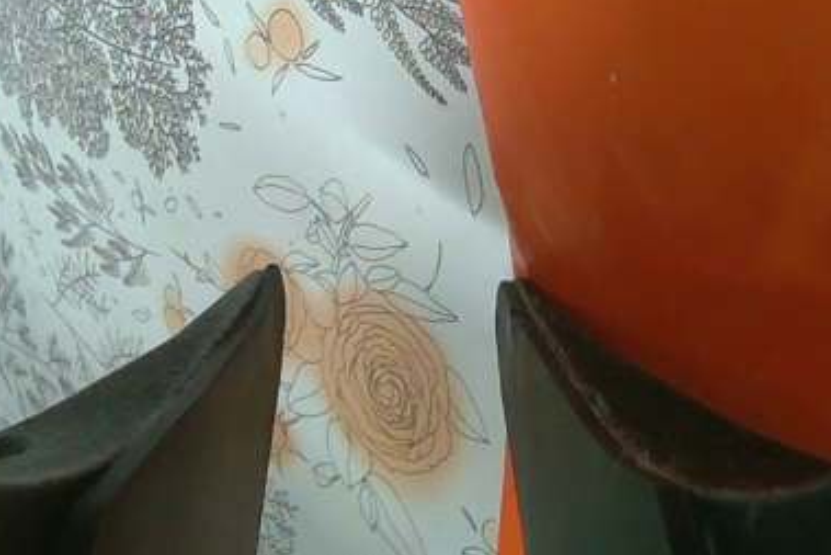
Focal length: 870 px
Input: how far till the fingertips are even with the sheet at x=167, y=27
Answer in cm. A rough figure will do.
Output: Approximately 9 centimetres.
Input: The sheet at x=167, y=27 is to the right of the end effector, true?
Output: Nope.
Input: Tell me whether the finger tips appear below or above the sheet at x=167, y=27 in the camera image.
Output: Below.
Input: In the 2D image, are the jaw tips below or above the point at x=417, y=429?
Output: Above.
